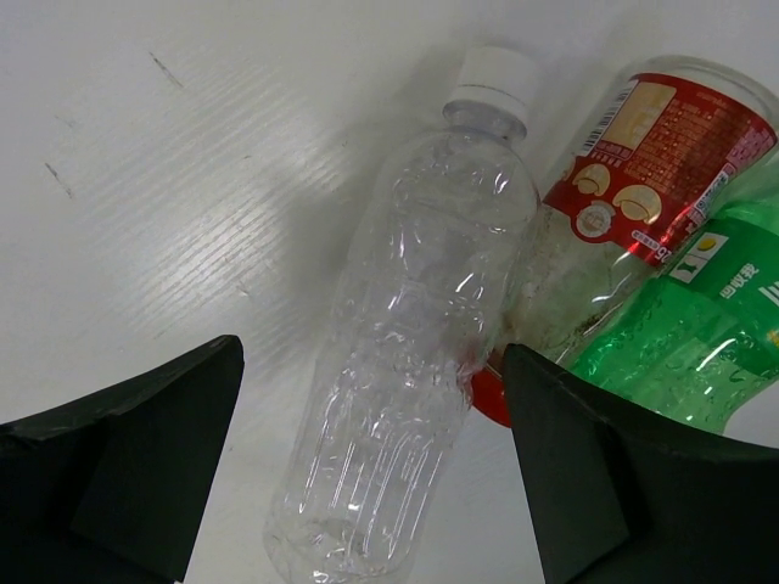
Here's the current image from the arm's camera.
1. Please report the left/right offset of the green bottle @ (683, 341) from the gripper. Use cm.
Right by 11.6 cm
2. hand lined up w/ the small red-labelled bottle @ (632, 157) to within 5 cm? Yes or no?
No
3. How far past the fingertips, in the pointing direction, is the green bottle @ (683, 341)? Use cm.
1.9 cm
4. Going 8 cm along the direction the fingers point: short of the small red-labelled bottle @ (632, 157) still? Yes or no?
No
